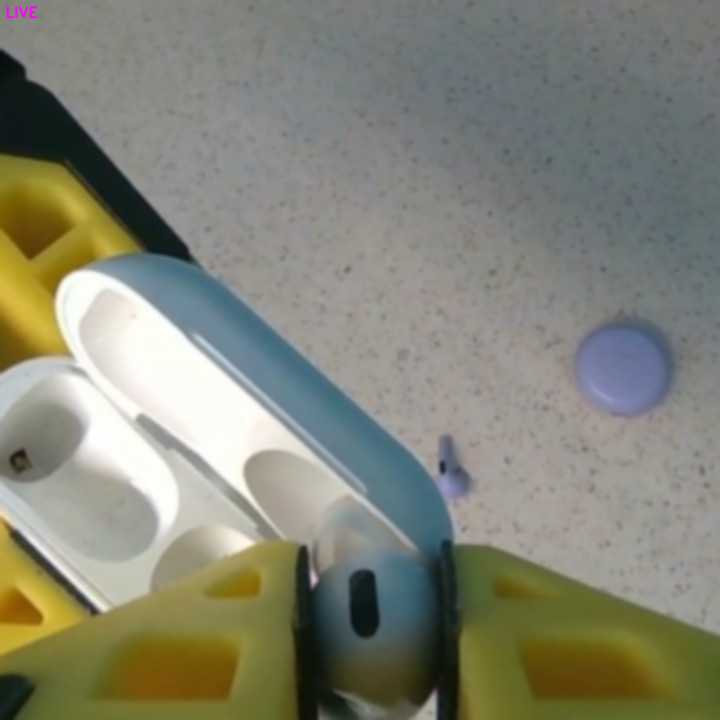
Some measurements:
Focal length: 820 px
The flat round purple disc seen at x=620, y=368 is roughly 0.05 metres across.
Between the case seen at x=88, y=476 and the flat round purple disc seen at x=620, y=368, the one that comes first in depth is the case.
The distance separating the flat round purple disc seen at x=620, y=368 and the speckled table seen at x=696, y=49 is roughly 0.24 metres.
